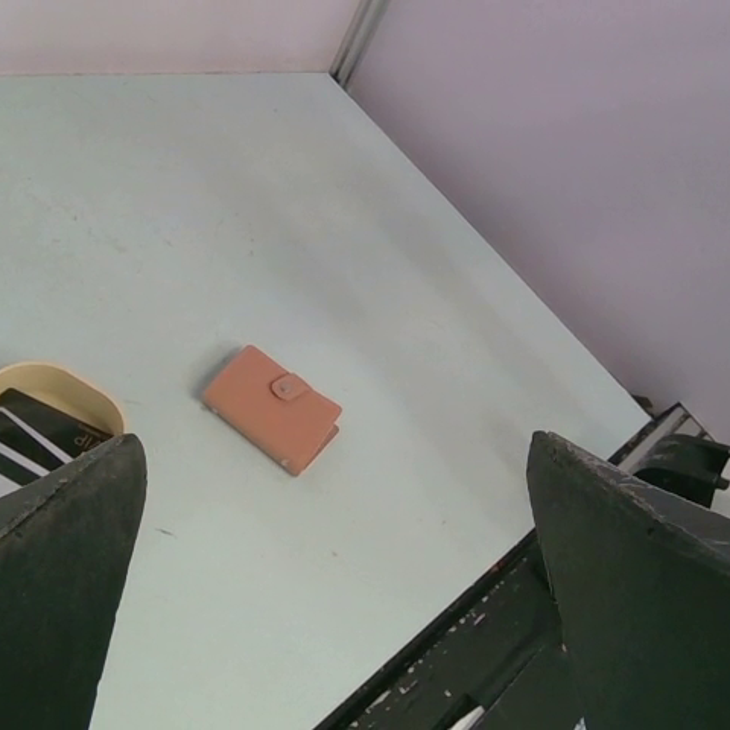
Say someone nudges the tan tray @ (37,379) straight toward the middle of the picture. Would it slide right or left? right
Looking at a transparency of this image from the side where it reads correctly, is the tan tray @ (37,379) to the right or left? left
